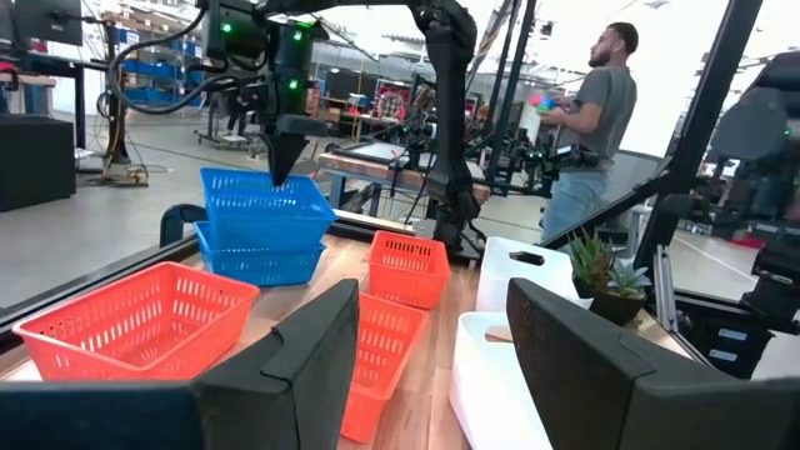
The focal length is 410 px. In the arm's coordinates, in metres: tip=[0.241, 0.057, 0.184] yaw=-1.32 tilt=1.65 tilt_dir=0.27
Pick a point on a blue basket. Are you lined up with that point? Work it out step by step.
Blue basket: pixel (279, 218)
Spot straight below the gripper: below the picture
Offset right in the picture: about -0.149 m
Offset up in the picture: about 0.384 m
Picture right, in the arm's axes = (cos(yaw), sin(yaw)) = (cos(-1.32), sin(-1.32)) = (0.248, -0.969)
Picture up, in the arm's axes = (-sin(yaw), cos(yaw)) = (0.969, 0.248)
Move = offset right * picture right + offset up * picture up = -0.149 * (0.248, -0.969) + 0.384 * (0.969, 0.248) = (0.335, 0.240) m
Goal = tip + move = (0.241, 0.057) + (0.335, 0.240) = (0.576, 0.297) m
Distance to move = sqrt(0.335^2 + 0.240^2) = 0.412 m
Lined up (within 0.02 m)? 0.412 >= 0.02, so no
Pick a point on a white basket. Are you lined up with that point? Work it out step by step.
White basket: pixel (490, 394)
Spot straight below the gripper: below the picture
Offset right in the picture: about 0.081 m
Offset up in the picture: about 0.157 m
Picture right, in the arm's axes = (cos(yaw), sin(yaw)) = (cos(-1.32), sin(-1.32)) = (0.248, -0.969)
Picture up, in the arm's axes = (-sin(yaw), cos(yaw)) = (0.969, 0.248)
Move = offset right * picture right + offset up * picture up = 0.081 * (0.248, -0.969) + 0.157 * (0.969, 0.248) = (0.172, -0.040) m
Goal = tip + move = (0.241, 0.057) + (0.172, -0.040) = (0.413, 0.017) m
Distance to move = sqrt(0.172^2 + (-0.040)^2) = 0.177 m
Lined up (within 0.02 m)? 0.177 >= 0.02, so no
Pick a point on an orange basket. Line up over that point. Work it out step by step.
Orange basket: pixel (148, 329)
Spot straight below the gripper: below the picture
Offset right in the picture: about -0.231 m
Offset up in the picture: about 0.255 m
Picture right, in the arm's axes = (cos(yaw), sin(yaw)) = (cos(-1.32), sin(-1.32)) = (0.248, -0.969)
Picture up, in the arm's axes = (-sin(yaw), cos(yaw)) = (0.969, 0.248)
Move = offset right * picture right + offset up * picture up = -0.231 * (0.248, -0.969) + 0.255 * (0.969, 0.248) = (0.190, 0.287) m
Goal = tip + move = (0.241, 0.057) + (0.190, 0.287) = (0.431, 0.344) m
Distance to move = sqrt(0.190^2 + 0.287^2) = 0.344 m
Lined up before moving (within 0.02 m)? 0.344 >= 0.02, so no
